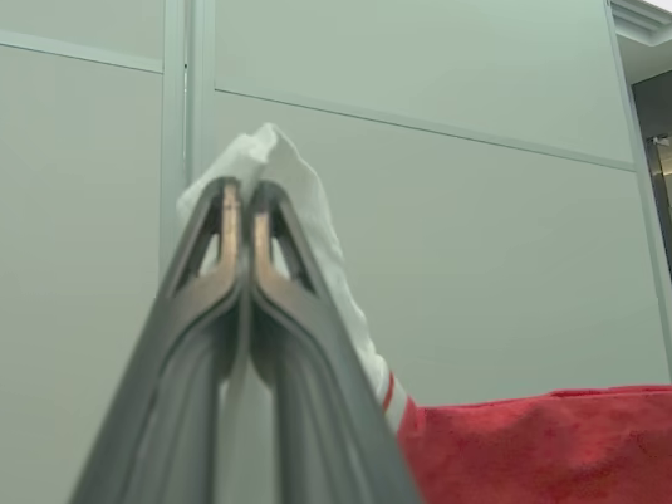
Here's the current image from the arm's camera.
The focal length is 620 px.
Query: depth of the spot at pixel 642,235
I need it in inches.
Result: approximately 49.0 in
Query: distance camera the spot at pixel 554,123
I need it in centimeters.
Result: approximately 112.8 cm
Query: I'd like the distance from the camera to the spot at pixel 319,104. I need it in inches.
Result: approximately 32.5 in
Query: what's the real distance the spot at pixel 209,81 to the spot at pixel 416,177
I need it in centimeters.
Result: approximately 35.2 cm
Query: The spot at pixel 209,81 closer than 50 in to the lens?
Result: yes
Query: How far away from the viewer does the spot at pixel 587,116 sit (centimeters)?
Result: approximately 118.9 cm
